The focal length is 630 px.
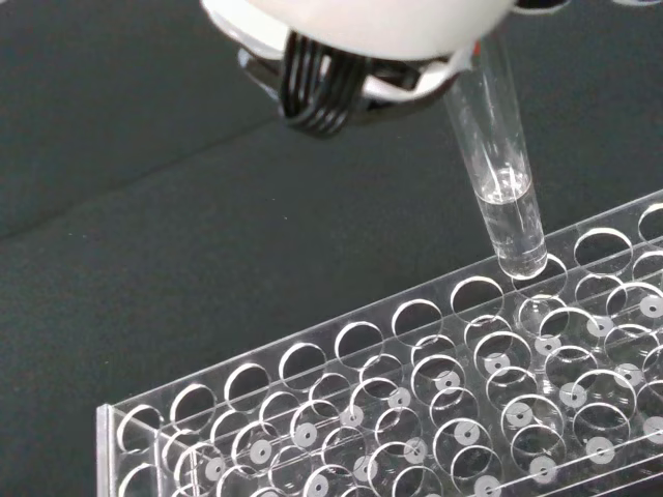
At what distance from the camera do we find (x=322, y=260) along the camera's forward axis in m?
0.355

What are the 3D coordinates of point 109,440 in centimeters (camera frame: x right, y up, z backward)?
(-8.9, -7.6, -25.2)

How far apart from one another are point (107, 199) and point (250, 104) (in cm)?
11.8

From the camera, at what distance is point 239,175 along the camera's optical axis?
1.342 feet

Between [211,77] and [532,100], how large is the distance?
234 mm

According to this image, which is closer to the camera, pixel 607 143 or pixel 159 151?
pixel 607 143

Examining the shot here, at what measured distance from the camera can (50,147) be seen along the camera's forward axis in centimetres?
49.0

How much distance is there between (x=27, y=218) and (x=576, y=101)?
372 millimetres

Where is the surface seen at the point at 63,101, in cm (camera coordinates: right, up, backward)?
(-21.9, 11.9, -51.6)

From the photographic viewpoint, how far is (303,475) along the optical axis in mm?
290

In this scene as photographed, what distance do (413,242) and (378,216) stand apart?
1.12 inches

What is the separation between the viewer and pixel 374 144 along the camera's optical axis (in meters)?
0.387

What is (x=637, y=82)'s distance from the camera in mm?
348

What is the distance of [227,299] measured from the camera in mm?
361

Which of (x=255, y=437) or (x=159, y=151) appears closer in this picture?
(x=255, y=437)

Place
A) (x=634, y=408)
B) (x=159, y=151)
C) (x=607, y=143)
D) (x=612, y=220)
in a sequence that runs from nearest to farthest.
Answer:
(x=612, y=220) < (x=634, y=408) < (x=607, y=143) < (x=159, y=151)

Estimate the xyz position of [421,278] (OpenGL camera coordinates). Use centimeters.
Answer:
(4.5, -1.5, -32.9)

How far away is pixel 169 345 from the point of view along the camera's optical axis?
0.358m

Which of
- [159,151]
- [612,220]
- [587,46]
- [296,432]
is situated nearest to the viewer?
[612,220]

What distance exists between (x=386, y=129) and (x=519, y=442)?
0.201 m

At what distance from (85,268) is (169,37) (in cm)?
21.3

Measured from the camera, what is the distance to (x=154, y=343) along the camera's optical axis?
1.187 ft
